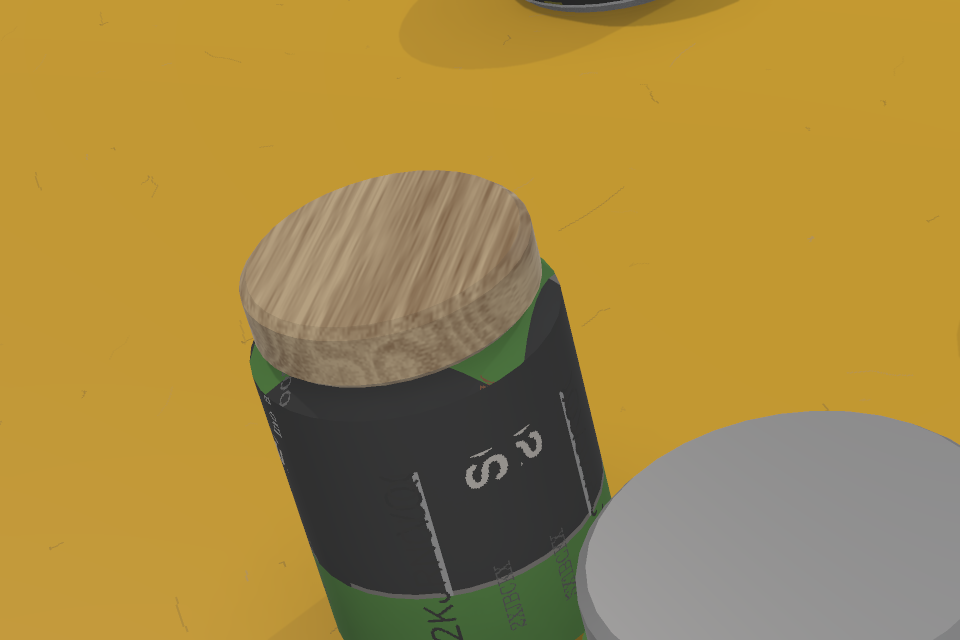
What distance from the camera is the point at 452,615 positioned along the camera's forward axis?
0.480 m

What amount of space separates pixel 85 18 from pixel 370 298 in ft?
1.422

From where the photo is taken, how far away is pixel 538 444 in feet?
1.533

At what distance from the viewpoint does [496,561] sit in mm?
474

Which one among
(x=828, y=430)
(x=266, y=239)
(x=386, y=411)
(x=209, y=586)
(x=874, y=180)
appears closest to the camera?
(x=828, y=430)

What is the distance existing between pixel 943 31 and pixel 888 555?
1.265ft

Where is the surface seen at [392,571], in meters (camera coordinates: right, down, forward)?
(-0.018, 0.053, 0.475)

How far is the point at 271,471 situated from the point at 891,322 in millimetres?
164

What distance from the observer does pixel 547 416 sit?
46.8 centimetres

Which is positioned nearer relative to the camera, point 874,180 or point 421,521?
point 421,521

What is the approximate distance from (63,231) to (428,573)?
28.2 cm

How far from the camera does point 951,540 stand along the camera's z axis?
0.341 meters

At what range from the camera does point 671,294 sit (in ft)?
1.998

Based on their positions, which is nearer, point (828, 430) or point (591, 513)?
point (828, 430)

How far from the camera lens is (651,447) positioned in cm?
55.5

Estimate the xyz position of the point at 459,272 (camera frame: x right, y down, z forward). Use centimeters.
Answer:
(-0.4, -1.0, 45.3)

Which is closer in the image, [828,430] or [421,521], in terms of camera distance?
[828,430]

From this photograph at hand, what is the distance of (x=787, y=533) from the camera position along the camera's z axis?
0.350 metres

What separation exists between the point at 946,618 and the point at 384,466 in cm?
15.8

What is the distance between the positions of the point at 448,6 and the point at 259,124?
3.47 inches

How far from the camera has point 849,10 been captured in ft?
2.367

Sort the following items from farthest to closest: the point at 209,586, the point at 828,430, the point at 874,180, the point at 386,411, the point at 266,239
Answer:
the point at 874,180, the point at 209,586, the point at 266,239, the point at 386,411, the point at 828,430

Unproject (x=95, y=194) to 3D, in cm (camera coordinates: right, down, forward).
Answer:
(-12.5, -4.1, 73.1)
